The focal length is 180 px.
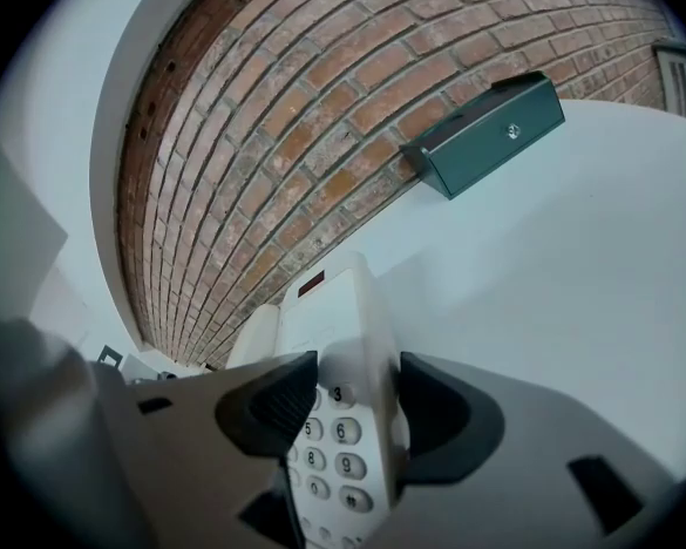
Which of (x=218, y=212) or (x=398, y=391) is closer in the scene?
(x=398, y=391)

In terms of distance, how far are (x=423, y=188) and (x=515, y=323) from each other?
0.272 metres

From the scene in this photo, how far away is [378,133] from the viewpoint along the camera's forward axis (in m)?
0.268

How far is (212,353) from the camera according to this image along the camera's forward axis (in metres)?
1.010

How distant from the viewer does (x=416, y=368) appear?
73 millimetres

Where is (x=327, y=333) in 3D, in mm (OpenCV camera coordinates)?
(-10, 38, 110)

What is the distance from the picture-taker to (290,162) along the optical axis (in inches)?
12.46

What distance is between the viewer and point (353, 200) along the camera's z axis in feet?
1.166

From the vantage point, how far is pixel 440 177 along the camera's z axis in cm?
18.9

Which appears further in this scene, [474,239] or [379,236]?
[379,236]

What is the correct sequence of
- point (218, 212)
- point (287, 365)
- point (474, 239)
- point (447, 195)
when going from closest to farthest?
point (287, 365), point (474, 239), point (447, 195), point (218, 212)

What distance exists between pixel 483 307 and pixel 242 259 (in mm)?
555

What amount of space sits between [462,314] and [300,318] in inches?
5.25

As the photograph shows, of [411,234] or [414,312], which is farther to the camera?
[411,234]

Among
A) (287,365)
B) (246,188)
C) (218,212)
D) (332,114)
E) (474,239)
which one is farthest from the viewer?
(218,212)

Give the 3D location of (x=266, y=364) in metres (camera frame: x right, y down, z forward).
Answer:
(-0.036, 0.042, 0.076)

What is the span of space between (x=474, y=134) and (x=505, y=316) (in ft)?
0.689

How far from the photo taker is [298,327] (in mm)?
127

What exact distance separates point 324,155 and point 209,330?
97.6 cm

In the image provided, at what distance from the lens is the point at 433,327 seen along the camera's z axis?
5.80 inches

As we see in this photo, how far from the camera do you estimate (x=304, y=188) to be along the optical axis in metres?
0.348

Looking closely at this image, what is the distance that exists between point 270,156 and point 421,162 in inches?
11.50

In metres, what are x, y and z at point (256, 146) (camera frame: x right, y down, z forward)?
(-0.183, -0.261, 0.297)
